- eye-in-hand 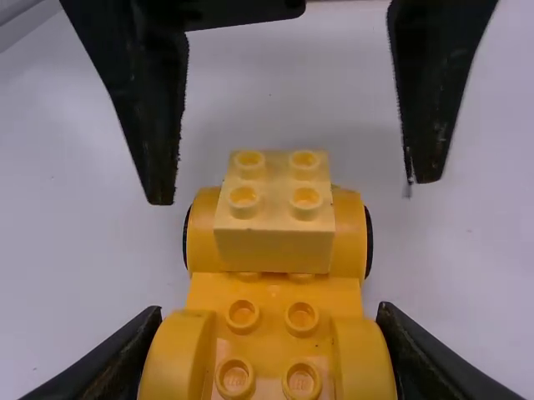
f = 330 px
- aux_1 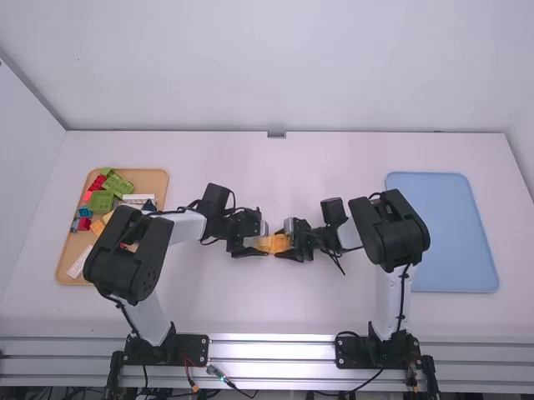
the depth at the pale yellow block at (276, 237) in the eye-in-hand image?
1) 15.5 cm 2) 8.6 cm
2
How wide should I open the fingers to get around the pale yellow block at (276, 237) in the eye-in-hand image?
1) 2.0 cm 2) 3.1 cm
2
